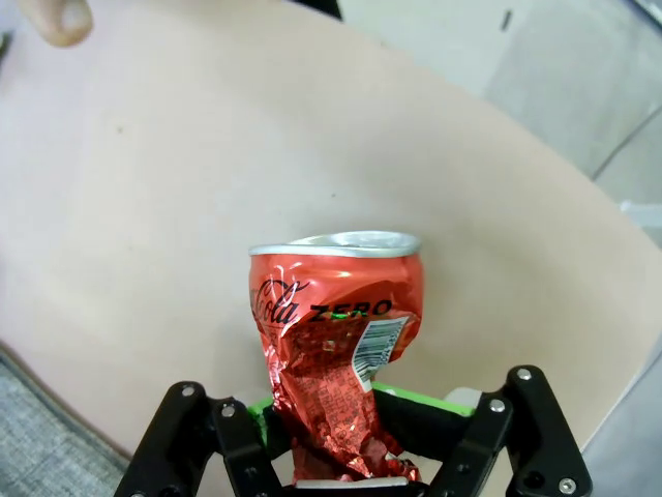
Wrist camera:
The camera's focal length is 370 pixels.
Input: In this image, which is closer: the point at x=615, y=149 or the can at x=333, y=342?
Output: the can at x=333, y=342
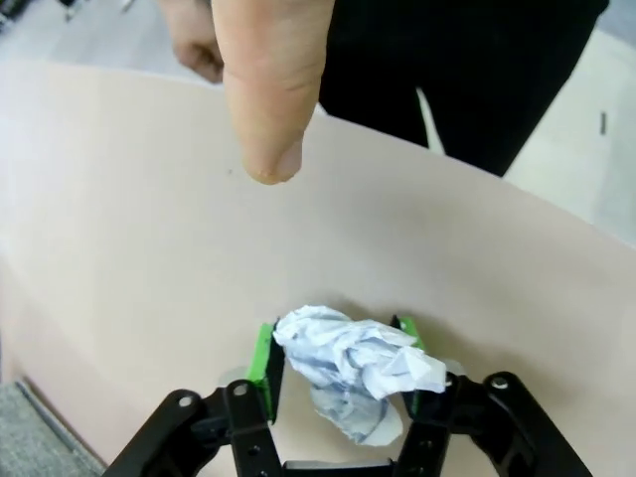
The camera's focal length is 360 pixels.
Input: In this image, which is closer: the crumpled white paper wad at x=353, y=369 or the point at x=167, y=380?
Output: the crumpled white paper wad at x=353, y=369
